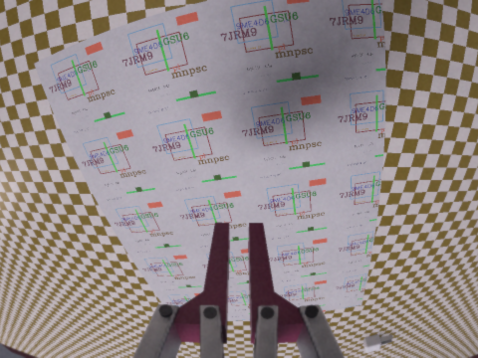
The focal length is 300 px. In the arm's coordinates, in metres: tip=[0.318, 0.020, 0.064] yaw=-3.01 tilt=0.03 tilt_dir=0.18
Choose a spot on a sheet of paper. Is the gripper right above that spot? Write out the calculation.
Sheet of paper: pixel (234, 141)
Spot straight below the gripper: (242, 164)
Gap right in the picture ≈ -0.005 m
Gap up in the picture ≈ 0.016 m
Picture right, in the arm's axes = (cos(yaw), sin(yaw)) = (cos(-3.01), sin(-3.01)) = (-0.991, -0.131)
Picture up, in the arm's axes = (-sin(yaw), cos(yaw)) = (0.131, -0.991)
Move = gap right × picture right + gap up × picture up = -0.005 × (-0.991, -0.131) + 0.016 × (0.131, -0.991) = (0.007, -0.015) m
Target = tip + move = (0.318, 0.020) + (0.007, -0.015) = (0.325, 0.005) m
Distance to move = √(0.007² + (-0.015)²) = 0.017 m
Lined up (within 0.02 m)? 0.017 < 0.02, so yes
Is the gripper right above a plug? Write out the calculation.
Plug: pixel (375, 342)
Spot straight below the gripper: (242, 164)
Gap right in the picture ≈ 0.180 m
Gap up in the picture ≈ -0.259 m
Picture right, in the arm's axes = (cos(yaw), sin(yaw)) = (cos(-3.01), sin(-3.01)) = (-0.991, -0.131)
Picture up, in the arm's axes = (-sin(yaw), cos(yaw)) = (0.131, -0.991)
Move = gap right × picture right + gap up × picture up = 0.180 × (-0.991, -0.131) + (-0.259) × (0.131, -0.991) = (-0.212, 0.233) m
Target = tip + move = (0.318, 0.020) + (-0.212, 0.233) = (0.106, 0.253) m
Distance to move = √((-0.212)² + 0.233²) = 0.315 m
Lined up (within 0.02 m)? 0.315 ≥ 0.02, so no
